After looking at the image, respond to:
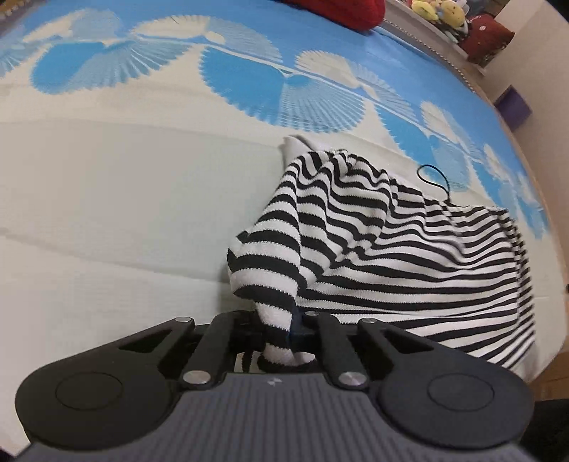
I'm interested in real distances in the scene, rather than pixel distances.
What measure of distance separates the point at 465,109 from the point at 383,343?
968 mm

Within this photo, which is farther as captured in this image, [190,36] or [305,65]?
[305,65]

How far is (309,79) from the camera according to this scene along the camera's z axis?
0.348m

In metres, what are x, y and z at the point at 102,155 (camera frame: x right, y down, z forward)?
(-0.155, -0.072, 0.188)

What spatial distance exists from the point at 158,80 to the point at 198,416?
320 mm

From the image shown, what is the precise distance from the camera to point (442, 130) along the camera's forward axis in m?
0.470

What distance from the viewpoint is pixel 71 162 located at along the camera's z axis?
17.4 cm

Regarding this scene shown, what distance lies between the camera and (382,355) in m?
0.070

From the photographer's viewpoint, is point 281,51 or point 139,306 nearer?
point 139,306

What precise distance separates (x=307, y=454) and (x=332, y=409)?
0.045 ft

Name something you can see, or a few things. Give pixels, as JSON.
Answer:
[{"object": "black-and-white striped garment", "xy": [391, 242]}]

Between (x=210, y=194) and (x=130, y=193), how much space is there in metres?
0.067

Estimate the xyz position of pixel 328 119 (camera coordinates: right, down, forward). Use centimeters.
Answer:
(6.6, -15.3, 31.6)

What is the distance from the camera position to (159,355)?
0.066m

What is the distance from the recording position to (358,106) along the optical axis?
0.365 m

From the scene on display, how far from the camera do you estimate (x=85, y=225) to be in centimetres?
16.4

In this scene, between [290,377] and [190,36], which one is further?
[190,36]

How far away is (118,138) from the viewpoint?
0.200 metres
